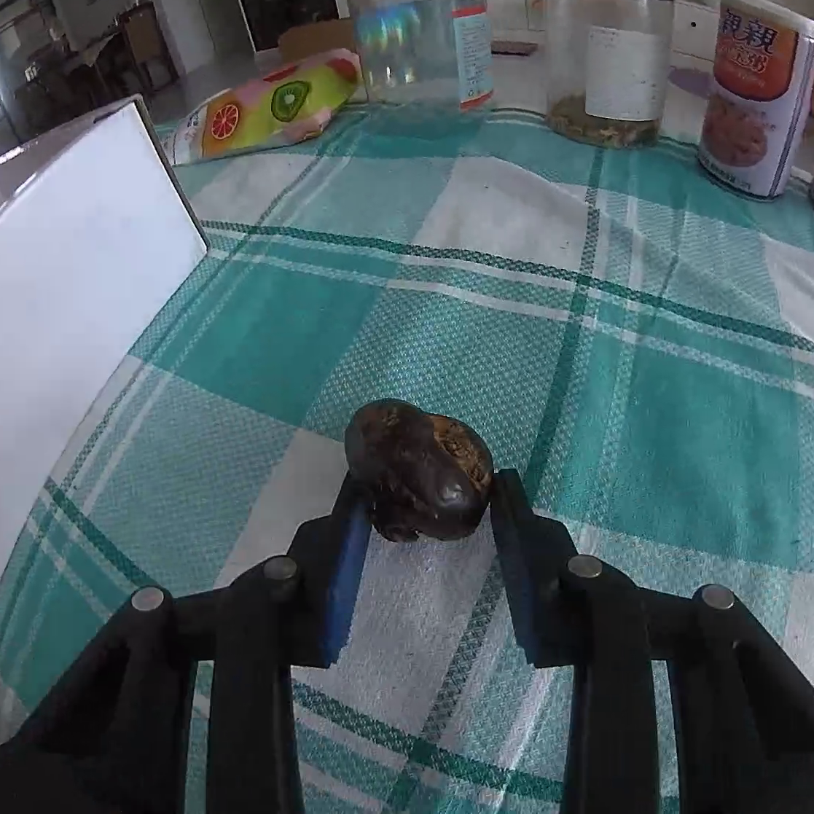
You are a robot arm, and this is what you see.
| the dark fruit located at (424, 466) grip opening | 3.8 centimeters. |
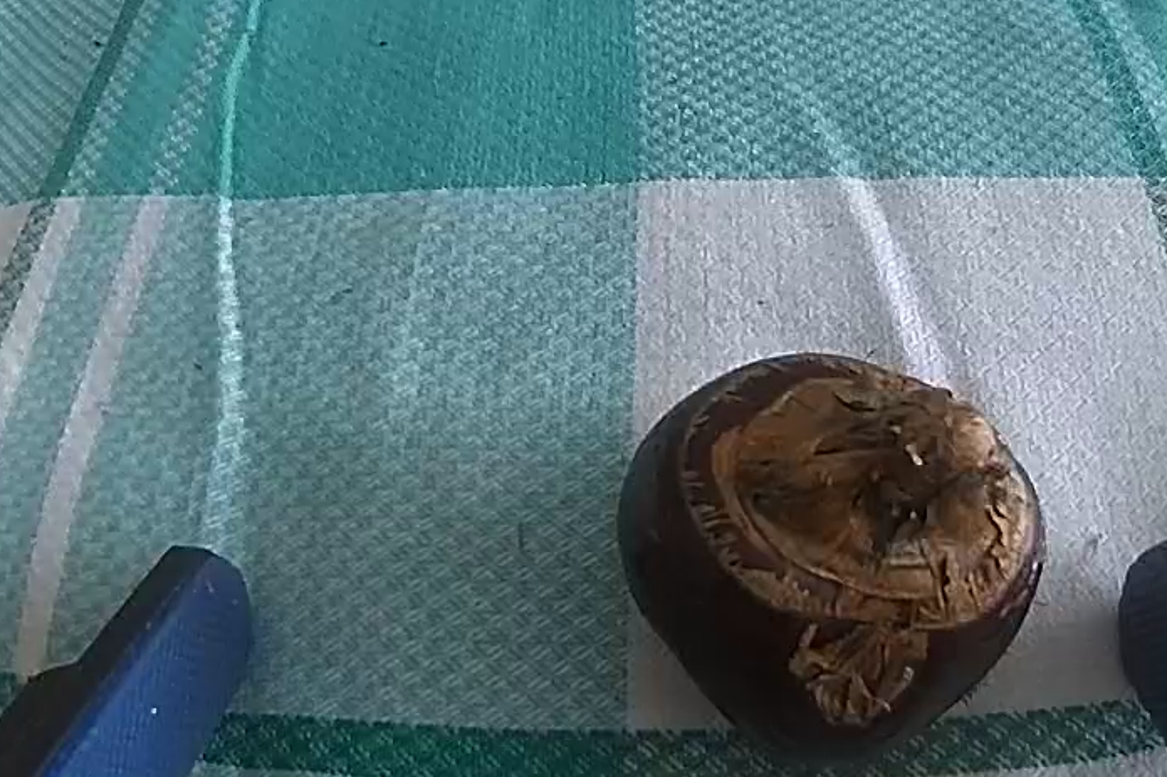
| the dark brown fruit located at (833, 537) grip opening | 3.8 centimeters. |
